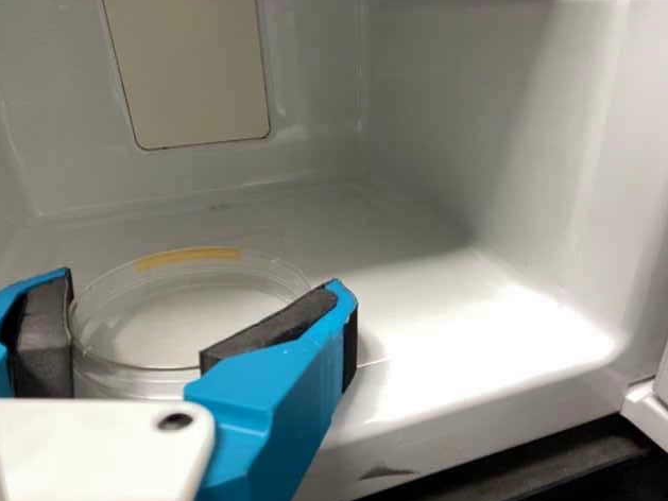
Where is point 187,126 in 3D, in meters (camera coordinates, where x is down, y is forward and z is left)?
(-0.097, 0.376, 0.115)

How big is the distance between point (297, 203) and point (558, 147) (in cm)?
21.8

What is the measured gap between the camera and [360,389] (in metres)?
0.189

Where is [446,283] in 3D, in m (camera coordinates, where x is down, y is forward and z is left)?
(0.019, 0.266, -0.063)

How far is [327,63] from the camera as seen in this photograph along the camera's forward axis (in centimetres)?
38.6

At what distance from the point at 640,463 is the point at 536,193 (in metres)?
0.129

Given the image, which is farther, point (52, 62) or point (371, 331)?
point (52, 62)

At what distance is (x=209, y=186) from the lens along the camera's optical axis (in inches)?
15.75

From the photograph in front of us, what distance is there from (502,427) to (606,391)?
53mm

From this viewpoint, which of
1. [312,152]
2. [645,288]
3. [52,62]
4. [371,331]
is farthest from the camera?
[312,152]

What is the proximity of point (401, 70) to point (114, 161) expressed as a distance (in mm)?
228

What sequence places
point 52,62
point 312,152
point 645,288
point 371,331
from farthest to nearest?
1. point 312,152
2. point 52,62
3. point 371,331
4. point 645,288

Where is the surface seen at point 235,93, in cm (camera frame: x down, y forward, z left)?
(-12.4, 37.8, 7.8)

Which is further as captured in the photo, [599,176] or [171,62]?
[171,62]

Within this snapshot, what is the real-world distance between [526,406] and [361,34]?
0.303 metres

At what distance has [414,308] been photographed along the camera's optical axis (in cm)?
24.6

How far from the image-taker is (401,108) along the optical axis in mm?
350

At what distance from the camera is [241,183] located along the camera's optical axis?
40.8 cm

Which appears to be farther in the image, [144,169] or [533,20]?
[144,169]

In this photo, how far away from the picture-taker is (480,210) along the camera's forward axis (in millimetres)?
278

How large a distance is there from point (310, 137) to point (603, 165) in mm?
260

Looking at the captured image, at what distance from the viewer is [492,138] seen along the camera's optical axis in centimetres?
25.7

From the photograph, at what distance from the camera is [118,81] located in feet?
1.145
